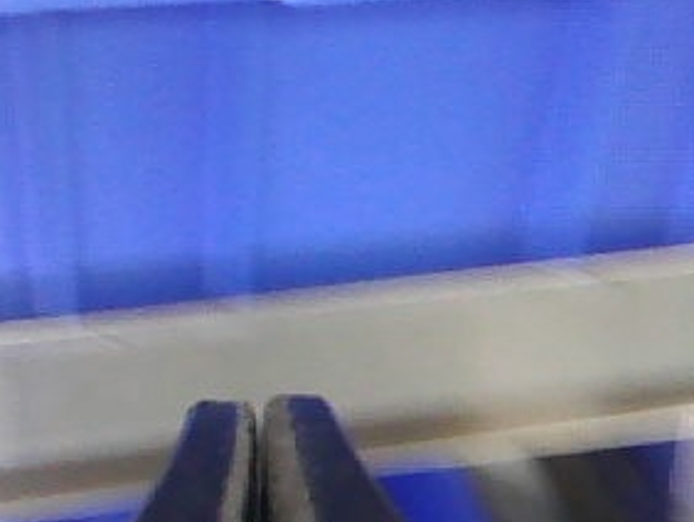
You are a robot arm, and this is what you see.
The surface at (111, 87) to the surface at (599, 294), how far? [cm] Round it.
23 centimetres.
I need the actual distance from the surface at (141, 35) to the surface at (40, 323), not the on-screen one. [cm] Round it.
13 centimetres.
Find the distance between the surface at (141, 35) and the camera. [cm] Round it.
42 centimetres.
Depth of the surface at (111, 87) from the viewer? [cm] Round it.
43 centimetres.
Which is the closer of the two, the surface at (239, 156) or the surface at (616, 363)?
The surface at (239, 156).
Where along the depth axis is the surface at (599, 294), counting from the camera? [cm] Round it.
53 centimetres.
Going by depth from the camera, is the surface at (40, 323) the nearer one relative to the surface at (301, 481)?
No.
